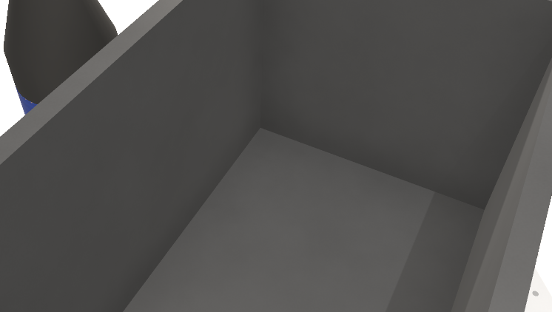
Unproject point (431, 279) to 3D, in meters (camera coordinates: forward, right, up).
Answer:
(0.405, 0.100, -0.080)

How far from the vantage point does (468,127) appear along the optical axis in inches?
16.04

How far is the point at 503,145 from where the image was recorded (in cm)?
40.4

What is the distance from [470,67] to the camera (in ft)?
1.240

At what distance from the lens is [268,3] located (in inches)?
16.32

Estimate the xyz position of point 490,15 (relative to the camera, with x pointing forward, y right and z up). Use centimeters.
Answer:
(35.1, 12.0, 7.8)

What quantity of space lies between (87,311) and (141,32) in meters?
0.153

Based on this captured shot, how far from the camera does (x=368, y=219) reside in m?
0.437

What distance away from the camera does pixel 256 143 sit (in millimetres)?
485

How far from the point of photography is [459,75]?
38.5 centimetres

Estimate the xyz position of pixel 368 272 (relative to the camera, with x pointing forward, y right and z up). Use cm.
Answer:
(40.7, 6.0, -7.5)

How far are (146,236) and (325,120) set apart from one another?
0.527 feet

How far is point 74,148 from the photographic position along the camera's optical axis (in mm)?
276

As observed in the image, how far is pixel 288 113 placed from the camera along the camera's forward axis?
47.3 cm

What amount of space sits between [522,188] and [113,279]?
0.225m
